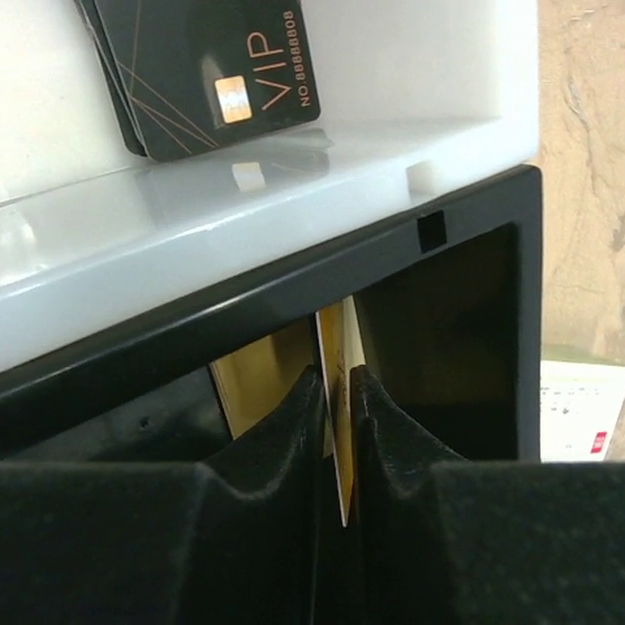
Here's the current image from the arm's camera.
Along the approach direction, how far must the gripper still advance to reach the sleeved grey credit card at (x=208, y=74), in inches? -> Approximately 2.0in.
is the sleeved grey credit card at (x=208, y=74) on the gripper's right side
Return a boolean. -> false
